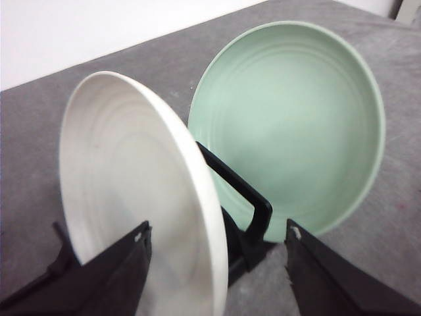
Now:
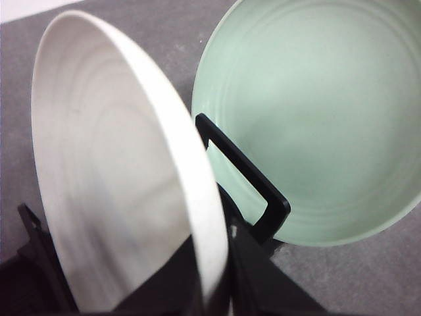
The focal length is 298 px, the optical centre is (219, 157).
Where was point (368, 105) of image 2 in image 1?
[325, 123]
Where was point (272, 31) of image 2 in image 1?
[247, 74]
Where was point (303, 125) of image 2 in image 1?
[279, 144]
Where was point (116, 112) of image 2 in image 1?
[130, 141]
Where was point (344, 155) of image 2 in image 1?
[313, 165]
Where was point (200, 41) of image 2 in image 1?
[191, 87]
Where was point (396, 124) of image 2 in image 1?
[348, 135]
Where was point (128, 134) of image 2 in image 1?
[141, 156]
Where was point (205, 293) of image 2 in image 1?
moved
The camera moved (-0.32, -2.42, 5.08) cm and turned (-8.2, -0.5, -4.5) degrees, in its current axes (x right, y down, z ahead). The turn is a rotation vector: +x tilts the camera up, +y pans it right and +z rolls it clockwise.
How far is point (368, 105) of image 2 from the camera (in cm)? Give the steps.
Match in image 1: (325, 123)
Lens distortion: small
With the camera's turn undone = (325, 123) rotated by (8.2, 0.5, 4.5) degrees = (335, 88)
Parallax in x = 335 - 368 = -33 px
Pixels from centre = 335 - 219 = 116 px
Depth = (focal length * move right - pixels from centre * move ahead) / parallax = (298 * (-0.32) - 116 * 5.08) / (-33) = (-95.36 - 589.28) / (-33) = -684.64 / (-33) = 20.7 cm
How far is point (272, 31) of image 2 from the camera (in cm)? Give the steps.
Match in image 1: (247, 74)
Lens distortion: small
With the camera's turn undone = (247, 74) rotated by (8.2, 0.5, 4.5) degrees = (260, 28)
Parallax in x = 260 - 272 = -12 px
Pixels from centre = 260 - 219 = 41 px
Depth = (focal length * move right - pixels from centre * move ahead) / parallax = (298 * (-0.32) - 41 * 5.08) / (-12) = (-95.36 - 208.28) / (-12) = -303.64 / (-12) = 25.3 cm
